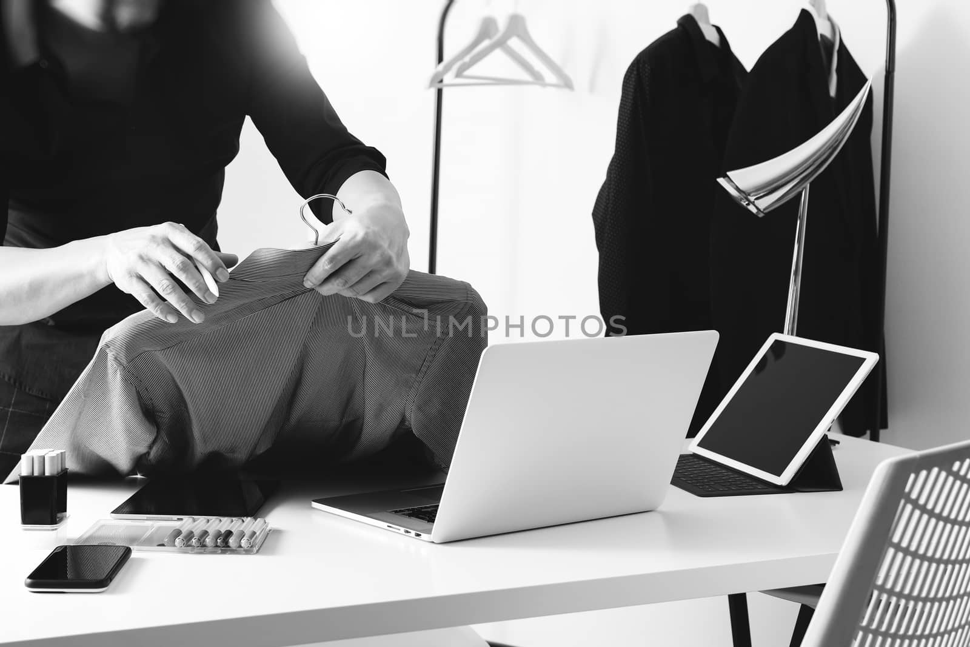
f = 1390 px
viewer distance to the black sleeve seen at <624, 207>	2.68 metres.
distance between the lamp stand seen at <796, 266> and the tablet computer seen at <782, 407>	0.34 metres.
depth to the desk lamp	2.06 metres.
